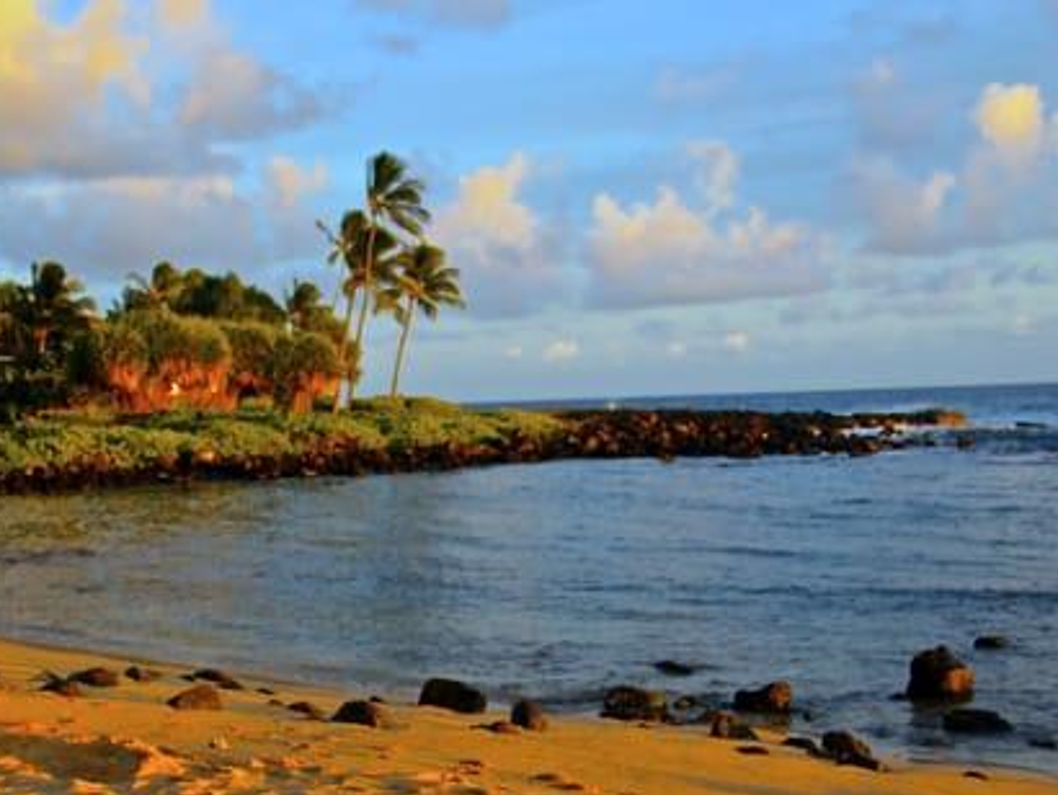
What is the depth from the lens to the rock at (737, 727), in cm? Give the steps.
Opposite edges: (709, 724), (758, 733)
Physical size across the line of sight: about 39.6 cm
Apparent size = sqrt((758 - 709)^2 + (733 - 724)^2) = 50 px
Focal length: about 1310 px
Depth = focal length * physical size / apparent size = 1310 * 39.6 / 50 = 1037.5 cm
